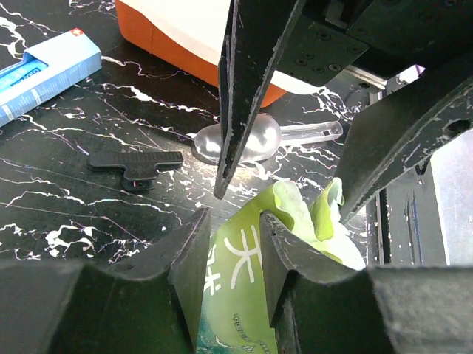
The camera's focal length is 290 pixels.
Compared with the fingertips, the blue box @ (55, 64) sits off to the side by 7.4 inches to the left.
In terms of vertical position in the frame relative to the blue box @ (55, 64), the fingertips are further down.
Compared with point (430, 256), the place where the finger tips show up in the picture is higher.
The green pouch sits 6.2 inches from the camera.
